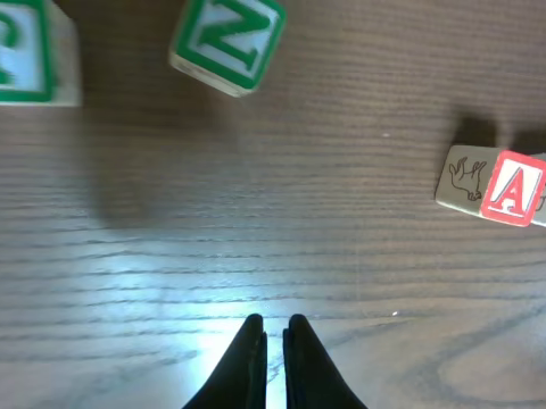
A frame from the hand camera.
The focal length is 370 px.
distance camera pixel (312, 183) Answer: 16.6 cm
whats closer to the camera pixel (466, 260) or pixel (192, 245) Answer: pixel (192, 245)
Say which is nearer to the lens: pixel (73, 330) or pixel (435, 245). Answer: pixel (73, 330)
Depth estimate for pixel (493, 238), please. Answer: 20.1 cm
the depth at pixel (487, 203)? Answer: 15.7 cm
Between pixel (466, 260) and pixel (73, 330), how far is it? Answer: 19.5 cm
